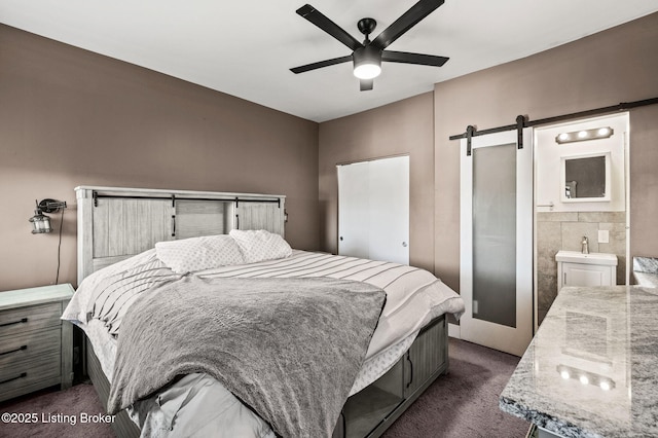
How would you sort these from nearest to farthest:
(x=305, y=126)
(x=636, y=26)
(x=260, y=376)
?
1. (x=260, y=376)
2. (x=636, y=26)
3. (x=305, y=126)

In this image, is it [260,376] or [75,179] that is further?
[75,179]

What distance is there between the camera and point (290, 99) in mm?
3963

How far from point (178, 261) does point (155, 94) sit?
1906mm

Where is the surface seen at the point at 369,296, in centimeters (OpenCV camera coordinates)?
(24, 45, 176)

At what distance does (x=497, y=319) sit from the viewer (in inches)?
123

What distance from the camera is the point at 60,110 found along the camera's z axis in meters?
2.62

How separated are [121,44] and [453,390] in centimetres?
405

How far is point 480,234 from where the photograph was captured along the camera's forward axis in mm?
3260

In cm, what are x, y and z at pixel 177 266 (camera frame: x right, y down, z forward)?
(-123, 39, 244)

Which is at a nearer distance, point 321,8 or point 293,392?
point 293,392

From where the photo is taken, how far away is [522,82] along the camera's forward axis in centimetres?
295

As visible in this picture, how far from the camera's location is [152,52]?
2.84 m

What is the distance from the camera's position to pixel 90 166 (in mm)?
2789

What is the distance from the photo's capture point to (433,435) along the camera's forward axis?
187 cm

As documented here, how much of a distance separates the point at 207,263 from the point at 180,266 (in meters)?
0.21

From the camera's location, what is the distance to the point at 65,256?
2.66 m

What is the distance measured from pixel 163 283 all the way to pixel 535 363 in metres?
1.95

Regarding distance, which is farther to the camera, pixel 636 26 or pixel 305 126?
pixel 305 126

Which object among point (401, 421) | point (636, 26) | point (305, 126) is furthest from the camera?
point (305, 126)

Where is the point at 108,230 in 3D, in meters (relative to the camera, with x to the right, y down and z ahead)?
(-1.96, 0.11, 2.68)

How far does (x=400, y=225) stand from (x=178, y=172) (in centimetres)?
277

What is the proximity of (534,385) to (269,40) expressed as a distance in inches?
115
